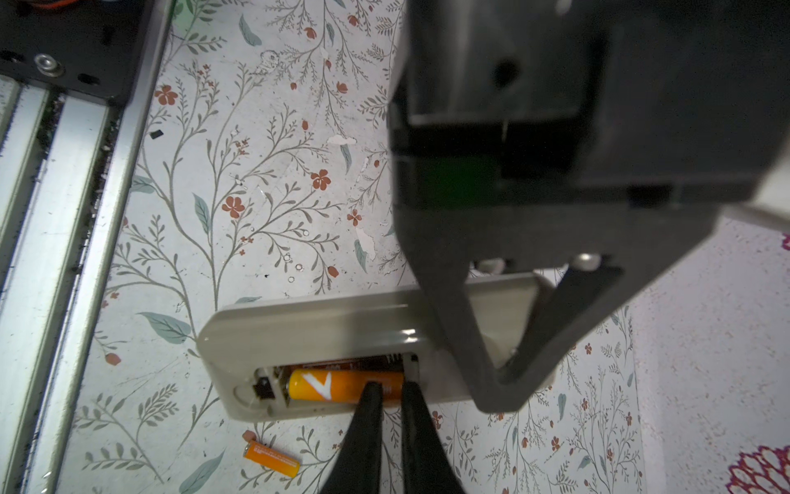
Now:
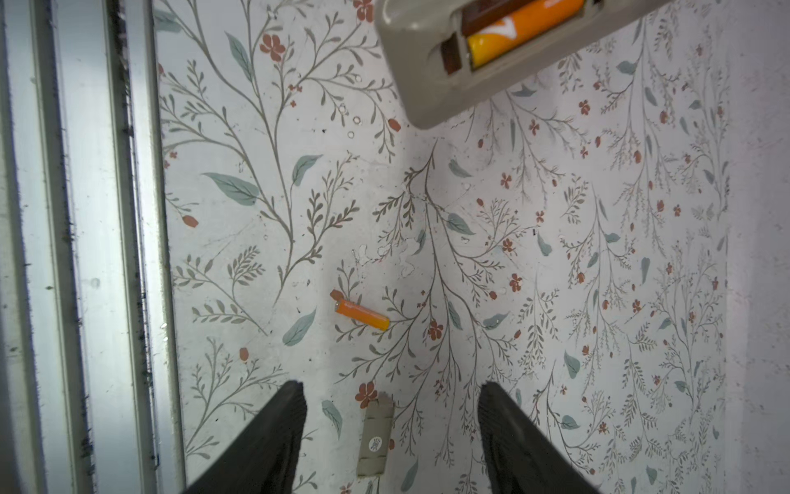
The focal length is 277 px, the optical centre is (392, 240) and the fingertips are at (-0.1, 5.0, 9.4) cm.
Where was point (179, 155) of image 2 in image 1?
[120, 296]
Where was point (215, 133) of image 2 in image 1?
[162, 276]
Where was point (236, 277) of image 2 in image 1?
[145, 417]
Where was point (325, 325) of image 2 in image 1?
[231, 470]
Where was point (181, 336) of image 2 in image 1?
[64, 486]
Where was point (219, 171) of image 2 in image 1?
[156, 311]
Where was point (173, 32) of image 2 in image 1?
[146, 193]
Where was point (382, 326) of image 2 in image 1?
[291, 472]
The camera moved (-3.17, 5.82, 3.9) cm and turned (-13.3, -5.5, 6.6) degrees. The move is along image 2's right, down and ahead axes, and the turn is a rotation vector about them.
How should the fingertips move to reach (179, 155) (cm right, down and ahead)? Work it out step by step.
Same point in image 1: (120, 296)
Lens distortion: small, but non-square pixels can throw off triangulation
Estimated depth ~ 16.9 cm
Right of the camera ~ -13.1 cm
Down from the camera ~ -4.9 cm
Offset = (right, down, depth) - fingertips = (-13.1, -4.9, 16.9) - (-0.1, 5.0, 9.4) = (-13.0, -9.9, 7.5) cm
If I closed now, would that point be between the fingertips? no
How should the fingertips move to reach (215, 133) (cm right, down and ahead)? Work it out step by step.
Same point in image 1: (162, 276)
Lens distortion: small, but non-square pixels can throw off triangulation
Estimated depth ~ 17.6 cm
Right of the camera ~ -11.3 cm
Down from the camera ~ -6.4 cm
Offset = (right, down, depth) - fingertips = (-11.3, -6.4, 17.6) - (-0.1, 5.0, 9.4) = (-11.2, -11.4, 8.2) cm
If I closed now, would that point be between the fingertips? no
